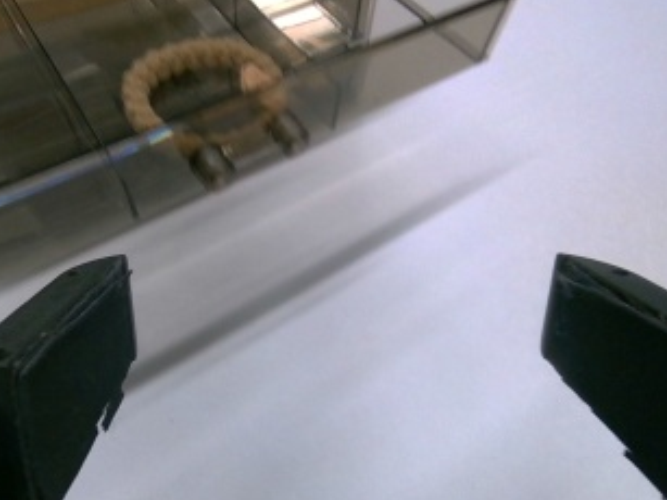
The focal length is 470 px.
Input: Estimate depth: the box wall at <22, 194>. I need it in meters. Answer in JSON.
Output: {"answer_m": 0.101}
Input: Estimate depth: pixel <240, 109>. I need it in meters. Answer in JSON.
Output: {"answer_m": 0.125}
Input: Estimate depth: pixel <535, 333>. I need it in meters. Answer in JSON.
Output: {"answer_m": 0.206}
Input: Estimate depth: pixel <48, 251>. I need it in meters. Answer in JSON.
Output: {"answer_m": 0.119}
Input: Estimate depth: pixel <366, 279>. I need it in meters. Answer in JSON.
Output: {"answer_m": 0.212}
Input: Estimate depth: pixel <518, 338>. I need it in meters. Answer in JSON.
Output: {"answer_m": 0.204}
